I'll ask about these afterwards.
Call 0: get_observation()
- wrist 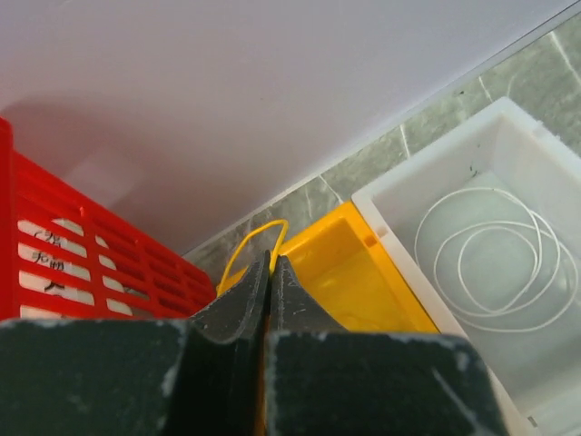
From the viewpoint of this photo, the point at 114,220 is 253 mm away.
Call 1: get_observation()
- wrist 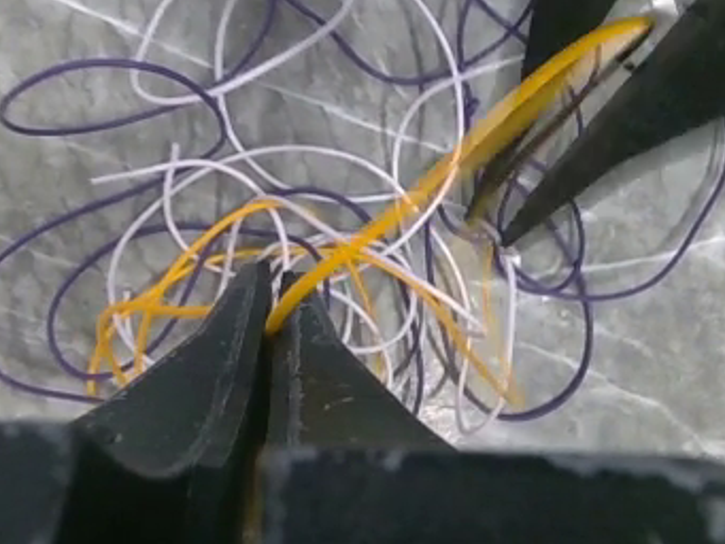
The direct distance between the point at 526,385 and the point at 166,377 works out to 207 mm.
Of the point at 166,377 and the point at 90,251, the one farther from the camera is the point at 90,251.
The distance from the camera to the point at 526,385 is 286 mm.
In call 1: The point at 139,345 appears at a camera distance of 256 mm.
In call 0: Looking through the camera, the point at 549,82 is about 300 mm away.
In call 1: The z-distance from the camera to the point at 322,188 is 266 mm.
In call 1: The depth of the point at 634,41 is 117 mm.
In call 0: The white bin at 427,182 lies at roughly 260 mm from the camera.
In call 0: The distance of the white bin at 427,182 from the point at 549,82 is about 156 mm.
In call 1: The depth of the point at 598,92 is 128 mm.
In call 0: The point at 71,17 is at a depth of 177 mm.
